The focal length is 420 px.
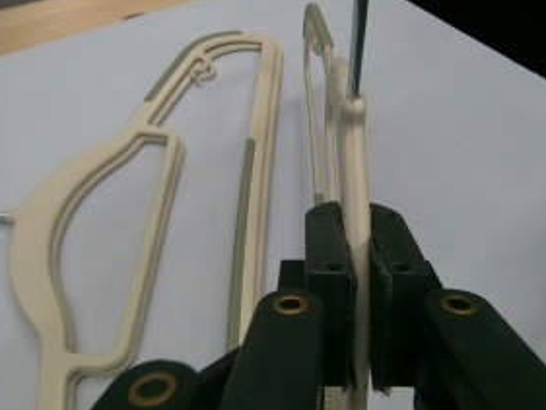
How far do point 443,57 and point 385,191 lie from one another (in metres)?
0.197

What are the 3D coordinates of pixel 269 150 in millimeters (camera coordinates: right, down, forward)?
(-2, -37, 288)

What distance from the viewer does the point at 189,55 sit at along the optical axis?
339 millimetres

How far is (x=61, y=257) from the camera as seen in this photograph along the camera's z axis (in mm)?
228

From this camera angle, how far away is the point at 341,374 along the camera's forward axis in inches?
3.14

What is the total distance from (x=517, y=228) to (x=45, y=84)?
0.341m

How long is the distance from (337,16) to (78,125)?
0.877ft

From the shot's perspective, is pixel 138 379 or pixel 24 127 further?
pixel 24 127

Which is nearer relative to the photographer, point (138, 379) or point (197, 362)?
point (138, 379)

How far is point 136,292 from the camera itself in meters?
0.217

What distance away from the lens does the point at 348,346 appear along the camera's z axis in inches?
3.19

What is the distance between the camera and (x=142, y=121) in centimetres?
29.0

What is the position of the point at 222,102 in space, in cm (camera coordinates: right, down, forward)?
(-3.7, -7.6, 31.9)

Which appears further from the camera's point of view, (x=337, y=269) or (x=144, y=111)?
(x=144, y=111)

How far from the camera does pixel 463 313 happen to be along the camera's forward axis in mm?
68

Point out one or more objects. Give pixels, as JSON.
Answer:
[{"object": "top hanger", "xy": [360, 189]}]

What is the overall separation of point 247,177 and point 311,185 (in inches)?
1.67

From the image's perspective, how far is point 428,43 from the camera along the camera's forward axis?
0.407 metres
